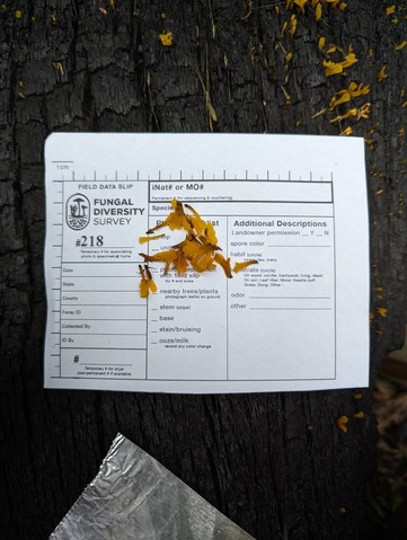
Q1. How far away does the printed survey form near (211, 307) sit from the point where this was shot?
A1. 25.6 centimeters

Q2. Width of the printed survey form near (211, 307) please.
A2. 14.3 centimeters

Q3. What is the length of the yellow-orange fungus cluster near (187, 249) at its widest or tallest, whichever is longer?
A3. 5.1 centimeters

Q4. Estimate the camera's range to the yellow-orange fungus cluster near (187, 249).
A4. 25.5 centimeters

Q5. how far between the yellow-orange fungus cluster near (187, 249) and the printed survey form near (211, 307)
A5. 2.8 centimeters

